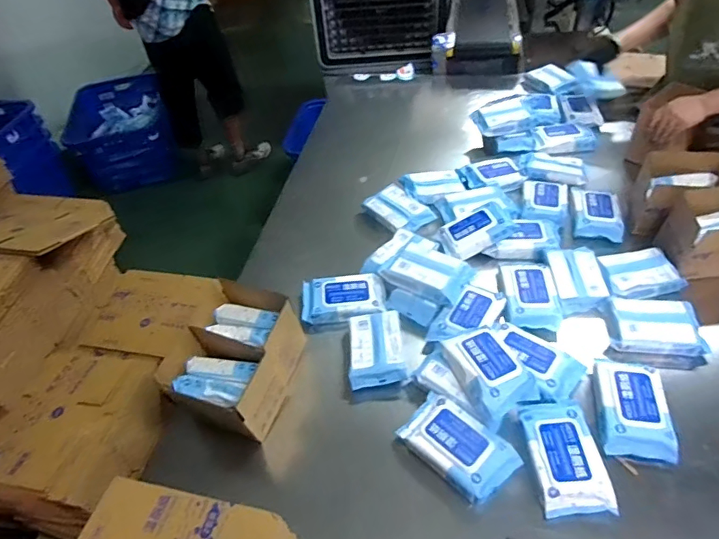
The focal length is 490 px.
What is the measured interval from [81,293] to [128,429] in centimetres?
33.7

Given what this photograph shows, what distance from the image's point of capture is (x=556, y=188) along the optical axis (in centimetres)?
124.4

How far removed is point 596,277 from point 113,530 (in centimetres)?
95.4

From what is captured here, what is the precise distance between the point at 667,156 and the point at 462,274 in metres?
0.586

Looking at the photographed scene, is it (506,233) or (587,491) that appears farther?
(506,233)

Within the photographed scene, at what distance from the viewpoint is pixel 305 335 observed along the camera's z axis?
39.04 inches

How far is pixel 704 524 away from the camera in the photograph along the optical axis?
73.1cm

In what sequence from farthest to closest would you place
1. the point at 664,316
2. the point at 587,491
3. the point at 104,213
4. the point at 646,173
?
1. the point at 646,173
2. the point at 104,213
3. the point at 664,316
4. the point at 587,491

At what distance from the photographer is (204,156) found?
2.743 metres

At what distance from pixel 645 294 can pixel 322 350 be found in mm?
674

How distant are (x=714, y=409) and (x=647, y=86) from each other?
3.676 ft

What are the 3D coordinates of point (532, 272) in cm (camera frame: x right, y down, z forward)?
(37.0, 0.6, 103.9)

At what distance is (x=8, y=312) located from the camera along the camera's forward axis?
2.821 ft

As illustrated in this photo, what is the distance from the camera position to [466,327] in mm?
939

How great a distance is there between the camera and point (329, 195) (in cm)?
127.1

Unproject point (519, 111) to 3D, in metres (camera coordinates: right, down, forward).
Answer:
(0.472, -0.466, 1.429)

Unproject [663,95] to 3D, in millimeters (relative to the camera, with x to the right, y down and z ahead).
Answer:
(787, -450, 1257)

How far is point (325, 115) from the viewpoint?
1.753 m

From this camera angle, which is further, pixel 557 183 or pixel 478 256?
pixel 557 183

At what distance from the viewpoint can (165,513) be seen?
544mm

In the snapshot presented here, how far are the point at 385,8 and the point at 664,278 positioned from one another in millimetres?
2182

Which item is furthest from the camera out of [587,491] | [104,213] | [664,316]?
[104,213]

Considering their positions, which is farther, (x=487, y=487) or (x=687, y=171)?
(x=687, y=171)
